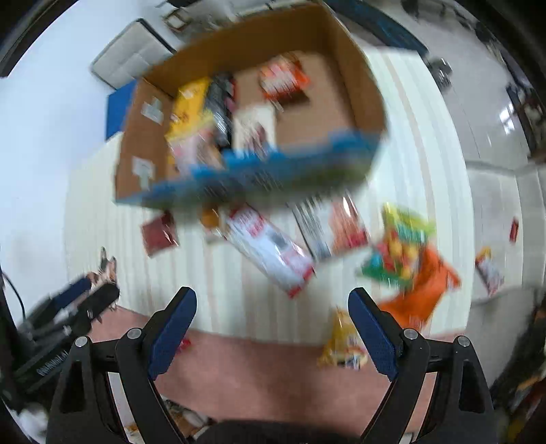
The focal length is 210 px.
In this image, the depth of the point at (275, 340) is roughly 28 cm.
From the point at (427, 302) to the point at (229, 256) it is 27 cm.
Along the camera's viewing axis, the point at (299, 309) is 27 cm out.
The straight-line distance between the point at (285, 154) and the point at (299, 309) is 20 cm.
